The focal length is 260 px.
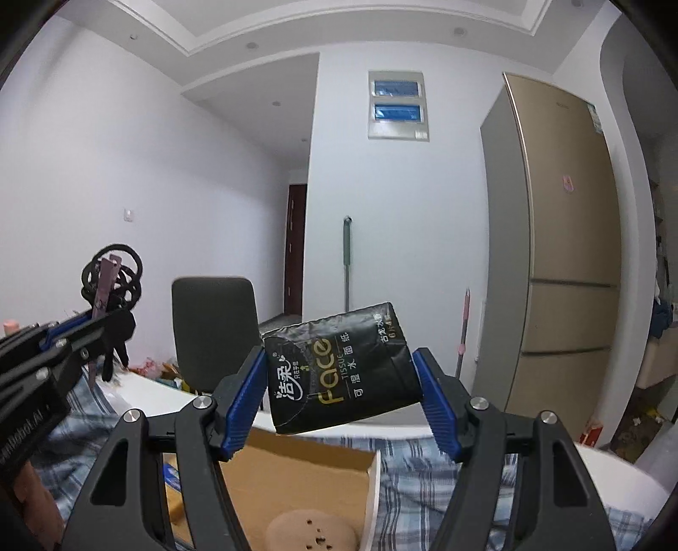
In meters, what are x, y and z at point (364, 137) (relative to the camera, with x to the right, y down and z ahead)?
(0.145, -0.785, 1.243)

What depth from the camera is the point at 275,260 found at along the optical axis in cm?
388.2

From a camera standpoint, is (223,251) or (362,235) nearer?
(362,235)

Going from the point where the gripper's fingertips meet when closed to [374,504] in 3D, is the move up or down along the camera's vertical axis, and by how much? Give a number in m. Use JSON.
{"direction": "down", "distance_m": 0.163}

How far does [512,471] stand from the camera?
7.42 inches

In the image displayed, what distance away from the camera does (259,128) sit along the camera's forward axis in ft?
8.334

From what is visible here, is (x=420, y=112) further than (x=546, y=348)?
Yes

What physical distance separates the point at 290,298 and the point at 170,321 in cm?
240.3

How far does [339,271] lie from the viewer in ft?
4.358

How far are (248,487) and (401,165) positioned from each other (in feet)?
4.508

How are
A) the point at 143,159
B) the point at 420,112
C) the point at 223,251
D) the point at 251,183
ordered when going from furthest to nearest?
the point at 251,183 > the point at 223,251 > the point at 143,159 > the point at 420,112

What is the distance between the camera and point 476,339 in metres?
1.199

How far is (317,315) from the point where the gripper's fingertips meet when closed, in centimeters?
124.7

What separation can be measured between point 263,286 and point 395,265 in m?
2.655

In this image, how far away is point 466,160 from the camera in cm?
113.4

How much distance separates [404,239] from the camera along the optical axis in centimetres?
124.9

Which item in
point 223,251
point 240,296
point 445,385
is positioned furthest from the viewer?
point 223,251

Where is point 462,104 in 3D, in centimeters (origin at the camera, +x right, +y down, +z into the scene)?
(71.1, -102.1, 109.3)

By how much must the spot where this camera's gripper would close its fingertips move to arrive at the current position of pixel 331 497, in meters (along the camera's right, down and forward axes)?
(-0.008, 0.195, 0.084)

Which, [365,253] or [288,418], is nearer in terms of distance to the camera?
[288,418]

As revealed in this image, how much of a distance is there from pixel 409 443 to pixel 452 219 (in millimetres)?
1130

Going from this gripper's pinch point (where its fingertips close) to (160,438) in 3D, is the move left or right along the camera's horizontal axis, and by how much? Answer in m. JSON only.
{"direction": "left", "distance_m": 0.058}

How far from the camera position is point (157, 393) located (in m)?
0.376

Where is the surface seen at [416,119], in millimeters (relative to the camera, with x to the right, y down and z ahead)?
(428, -892, 1164)

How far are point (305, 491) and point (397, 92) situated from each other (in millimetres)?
1664

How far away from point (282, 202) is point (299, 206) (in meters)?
0.298

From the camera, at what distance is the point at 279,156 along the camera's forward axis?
3.526 meters
